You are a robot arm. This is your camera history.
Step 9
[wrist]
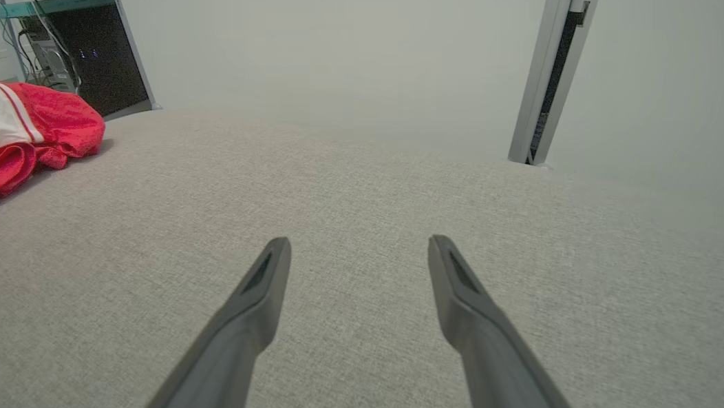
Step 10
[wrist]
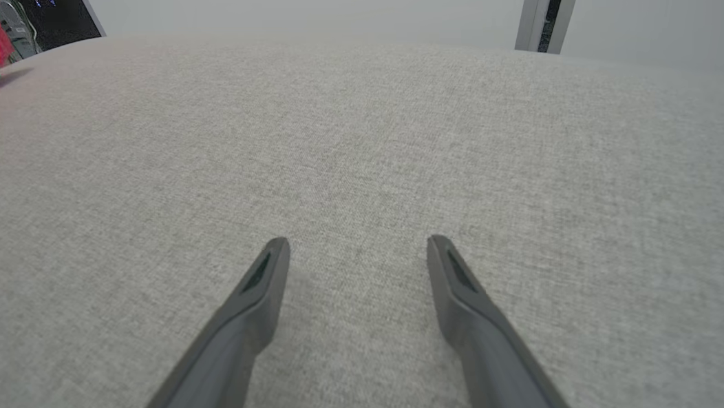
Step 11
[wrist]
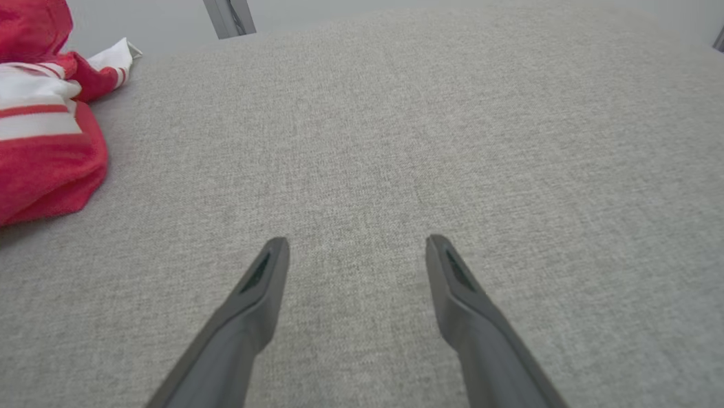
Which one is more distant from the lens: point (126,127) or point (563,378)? Point (126,127).
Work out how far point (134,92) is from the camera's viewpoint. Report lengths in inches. 9.5 inches.
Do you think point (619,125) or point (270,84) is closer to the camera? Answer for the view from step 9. Point (619,125).
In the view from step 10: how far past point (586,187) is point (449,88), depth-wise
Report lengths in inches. 3.0 inches.
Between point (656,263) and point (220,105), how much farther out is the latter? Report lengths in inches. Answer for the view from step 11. 3.6 inches.
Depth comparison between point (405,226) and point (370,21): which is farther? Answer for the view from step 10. Point (370,21).
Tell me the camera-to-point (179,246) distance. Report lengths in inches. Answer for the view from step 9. 9.7 inches.
